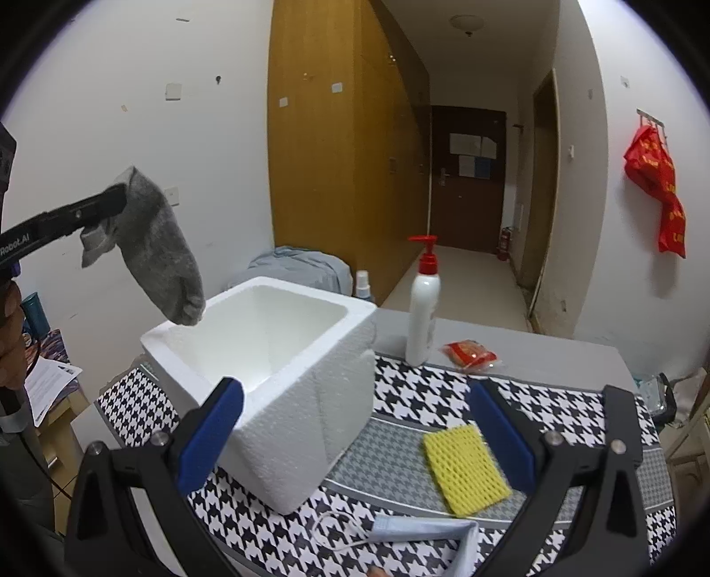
estimated depth of the spot at (369,80) (millimetres) ... 1220
farther one between the spot at (321,424) and the spot at (198,179) ... spot at (198,179)
more remote of the spot at (364,295) and the spot at (234,202) ... spot at (234,202)
range to the spot at (547,289) (millimetres) ... 1602
the spot at (159,301) camera depth (millimetres) ... 186
